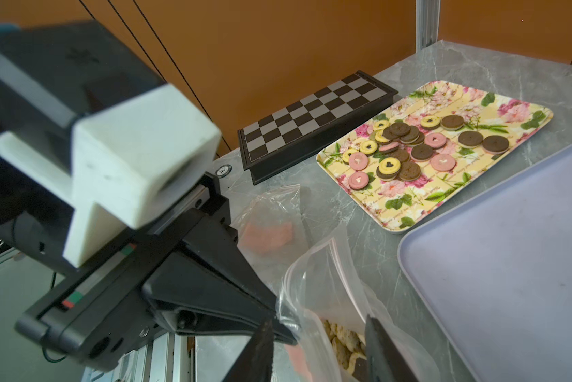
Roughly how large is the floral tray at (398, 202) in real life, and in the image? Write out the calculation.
True size: about 29.1 cm
Edges: (353, 198), (495, 95)
Apparent size = sqrt((495 - 353)^2 + (198 - 95)^2) = 175 px
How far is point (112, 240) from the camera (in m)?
0.11
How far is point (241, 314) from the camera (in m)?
0.12
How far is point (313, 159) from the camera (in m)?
0.43
